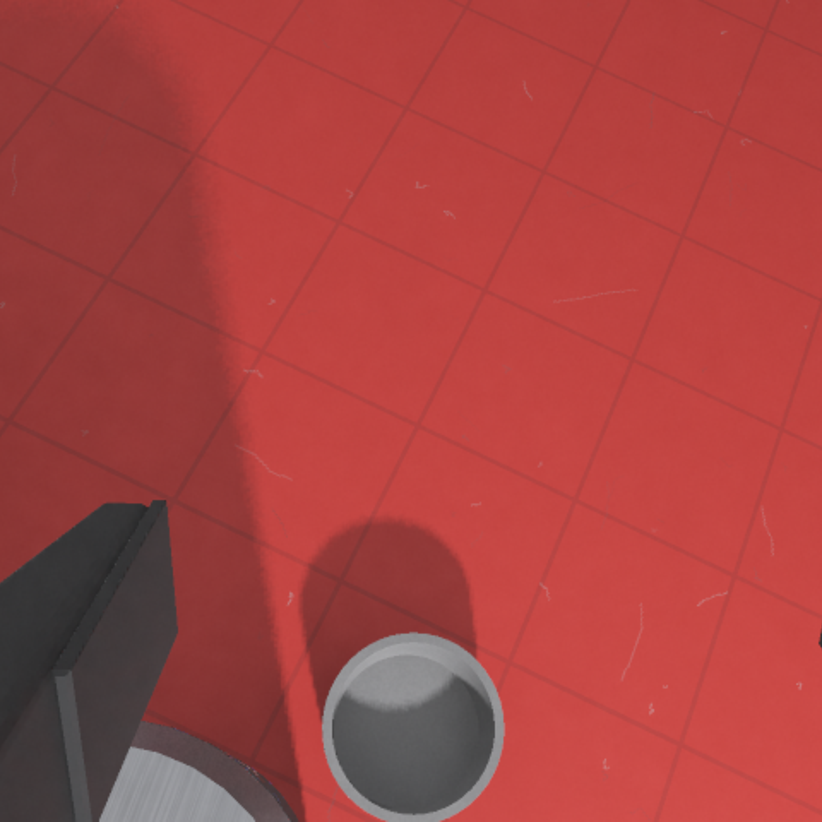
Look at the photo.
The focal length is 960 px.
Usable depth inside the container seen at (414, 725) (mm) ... 16
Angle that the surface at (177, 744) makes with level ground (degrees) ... 45
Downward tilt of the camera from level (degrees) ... 68
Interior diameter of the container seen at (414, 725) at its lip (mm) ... 41
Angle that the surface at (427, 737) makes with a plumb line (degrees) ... 90
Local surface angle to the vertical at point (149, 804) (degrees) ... 90
